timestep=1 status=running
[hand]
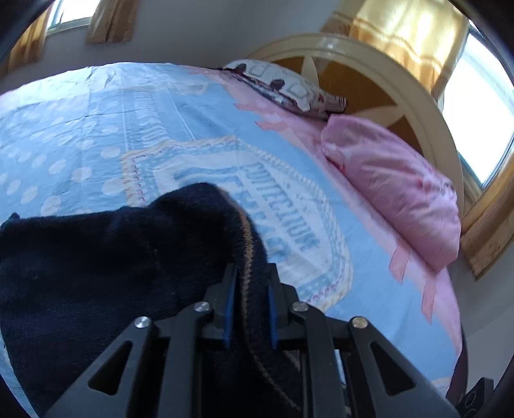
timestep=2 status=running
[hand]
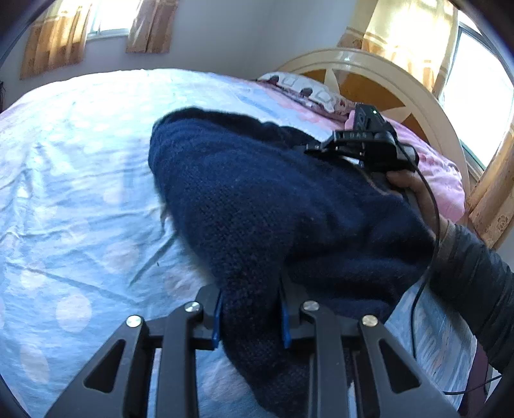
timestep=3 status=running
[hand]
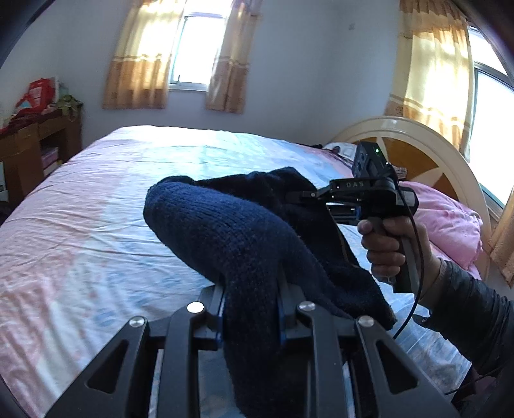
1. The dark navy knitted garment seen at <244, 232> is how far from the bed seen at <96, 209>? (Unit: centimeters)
41.6 centimeters
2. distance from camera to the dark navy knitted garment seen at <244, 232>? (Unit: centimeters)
10.0 centimeters
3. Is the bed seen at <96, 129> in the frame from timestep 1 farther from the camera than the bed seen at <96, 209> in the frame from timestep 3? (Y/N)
N
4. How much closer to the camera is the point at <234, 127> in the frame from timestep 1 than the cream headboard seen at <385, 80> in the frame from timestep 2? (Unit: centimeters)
29.9 centimeters
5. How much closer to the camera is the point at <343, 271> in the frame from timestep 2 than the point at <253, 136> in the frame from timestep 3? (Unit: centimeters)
117.4 centimeters
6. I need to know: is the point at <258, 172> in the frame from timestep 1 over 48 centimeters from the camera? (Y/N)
N
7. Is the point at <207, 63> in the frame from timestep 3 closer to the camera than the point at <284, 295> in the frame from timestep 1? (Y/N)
N
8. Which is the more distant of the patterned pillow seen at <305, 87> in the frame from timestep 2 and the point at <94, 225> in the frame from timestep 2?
the patterned pillow seen at <305, 87> in the frame from timestep 2
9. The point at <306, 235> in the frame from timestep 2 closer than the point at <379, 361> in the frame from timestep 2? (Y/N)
N
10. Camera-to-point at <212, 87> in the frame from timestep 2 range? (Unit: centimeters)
59.0 centimeters
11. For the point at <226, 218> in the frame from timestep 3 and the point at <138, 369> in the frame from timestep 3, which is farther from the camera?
the point at <226, 218> in the frame from timestep 3
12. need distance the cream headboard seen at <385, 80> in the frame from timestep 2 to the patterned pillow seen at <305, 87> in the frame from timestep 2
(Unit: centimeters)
50.1 centimeters
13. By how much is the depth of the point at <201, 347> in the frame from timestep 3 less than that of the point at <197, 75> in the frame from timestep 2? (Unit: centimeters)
70.3 centimeters
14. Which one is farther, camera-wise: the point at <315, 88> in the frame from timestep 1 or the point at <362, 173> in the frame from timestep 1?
the point at <315, 88> in the frame from timestep 1
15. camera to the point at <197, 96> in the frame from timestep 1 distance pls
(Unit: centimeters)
46.1 centimeters
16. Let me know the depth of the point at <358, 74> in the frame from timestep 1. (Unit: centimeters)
67.7 centimeters
